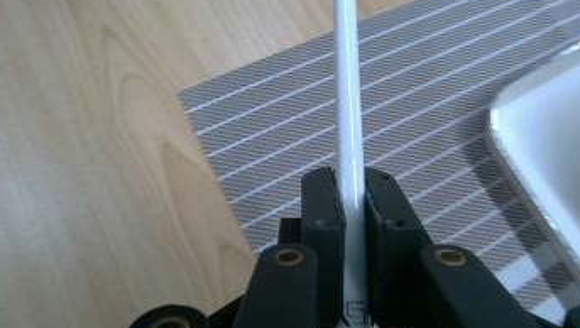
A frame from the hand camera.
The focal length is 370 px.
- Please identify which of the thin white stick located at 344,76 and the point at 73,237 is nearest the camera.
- The thin white stick located at 344,76
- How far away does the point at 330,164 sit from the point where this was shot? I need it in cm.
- Around 18.2 cm
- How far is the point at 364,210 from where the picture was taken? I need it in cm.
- Around 8.9 cm
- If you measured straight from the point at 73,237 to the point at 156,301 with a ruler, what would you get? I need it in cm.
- Around 4.7 cm
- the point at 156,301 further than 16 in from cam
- No
